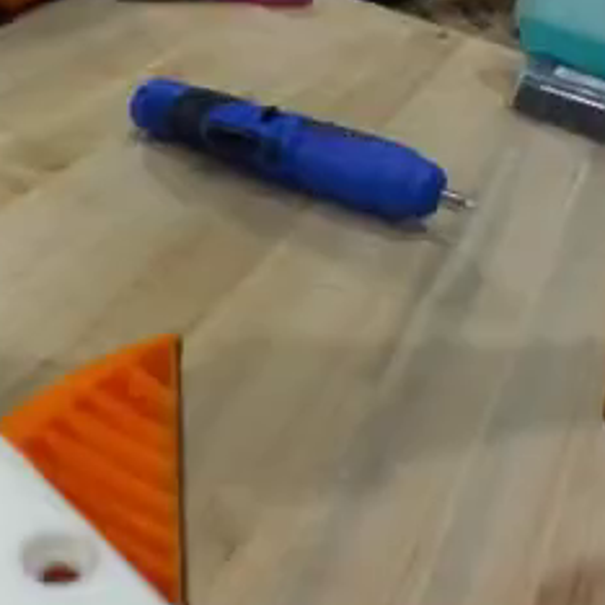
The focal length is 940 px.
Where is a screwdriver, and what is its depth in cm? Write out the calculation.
Location: (334, 164)
Edges: (134, 101), (475, 206)
Size in pixels = √((475 - 134)² + (206 - 101)²) = 357 px
Actual size ≈ 23.3 cm
Distance = focal length · actual size / size in pixels = 940 · 23.3 / 357 = 61.4 cm
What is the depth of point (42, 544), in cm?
14.4
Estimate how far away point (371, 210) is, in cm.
58.3
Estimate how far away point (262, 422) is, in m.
0.422
